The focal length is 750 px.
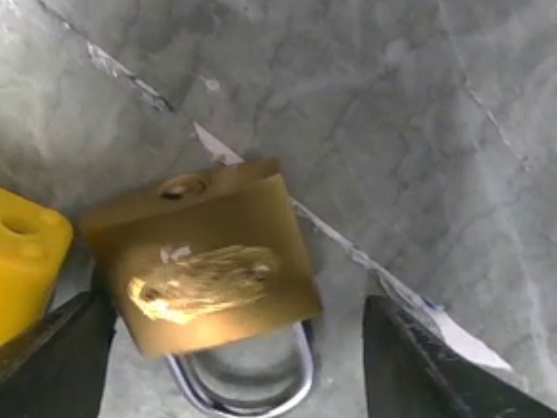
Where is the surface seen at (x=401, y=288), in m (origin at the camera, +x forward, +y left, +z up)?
(0.152, -0.025, -0.016)

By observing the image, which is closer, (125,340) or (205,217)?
(205,217)

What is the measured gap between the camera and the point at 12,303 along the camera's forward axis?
0.119 metres

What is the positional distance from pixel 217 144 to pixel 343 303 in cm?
4.4

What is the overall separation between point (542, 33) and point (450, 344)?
67 mm

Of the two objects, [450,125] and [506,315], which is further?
[506,315]

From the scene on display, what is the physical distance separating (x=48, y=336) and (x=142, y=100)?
43 millimetres

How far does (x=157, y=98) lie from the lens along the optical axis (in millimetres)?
130

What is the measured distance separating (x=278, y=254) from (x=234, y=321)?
1.6 cm

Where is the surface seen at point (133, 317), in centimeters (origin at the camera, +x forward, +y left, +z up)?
(13.5, 2.6, -2.0)

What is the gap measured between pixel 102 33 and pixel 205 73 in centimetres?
1.8

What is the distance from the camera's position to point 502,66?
0.129 metres

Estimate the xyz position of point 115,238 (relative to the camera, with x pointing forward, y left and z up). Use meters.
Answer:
(0.130, 0.028, -0.005)

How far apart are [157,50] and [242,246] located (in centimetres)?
3.6

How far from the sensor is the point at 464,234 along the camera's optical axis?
0.146m

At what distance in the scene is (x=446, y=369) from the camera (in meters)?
0.101

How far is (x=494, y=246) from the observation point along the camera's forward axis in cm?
14.8

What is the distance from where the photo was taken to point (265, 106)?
0.131 m

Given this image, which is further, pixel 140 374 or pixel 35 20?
pixel 140 374

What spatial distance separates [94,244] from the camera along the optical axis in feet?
0.431

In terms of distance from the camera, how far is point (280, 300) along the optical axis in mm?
137
